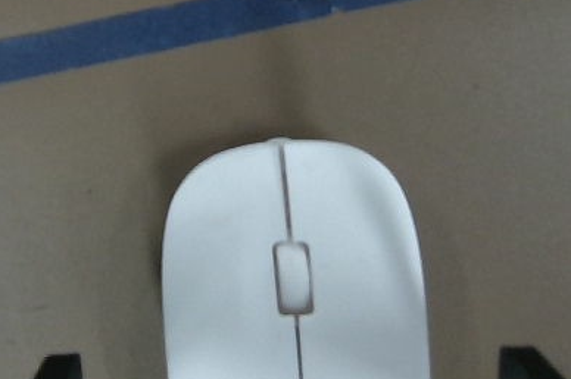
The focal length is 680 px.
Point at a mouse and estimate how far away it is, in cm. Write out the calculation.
Location: (296, 320)
Edges: (162, 304), (424, 304)
Size in the image = 424 - 162 = 262 px
Actual size ≈ 5.6 cm
Depth = focal length * actual size / size in the image = 680 * 5.6 / 262 = 14.5 cm
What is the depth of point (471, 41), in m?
0.157
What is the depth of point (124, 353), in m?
0.171
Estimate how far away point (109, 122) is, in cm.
15.9
